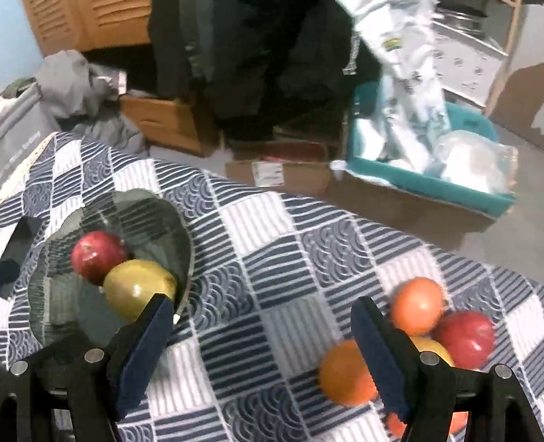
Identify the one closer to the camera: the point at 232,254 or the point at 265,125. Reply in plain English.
Going with the point at 232,254.
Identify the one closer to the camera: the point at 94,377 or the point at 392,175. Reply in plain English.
Going with the point at 94,377.
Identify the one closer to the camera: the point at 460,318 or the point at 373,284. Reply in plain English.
Going with the point at 460,318.
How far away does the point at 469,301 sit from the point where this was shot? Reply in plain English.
11.1 inches, roughly.
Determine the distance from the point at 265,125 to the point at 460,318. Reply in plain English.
Roughly 29.4 inches in a straight line.
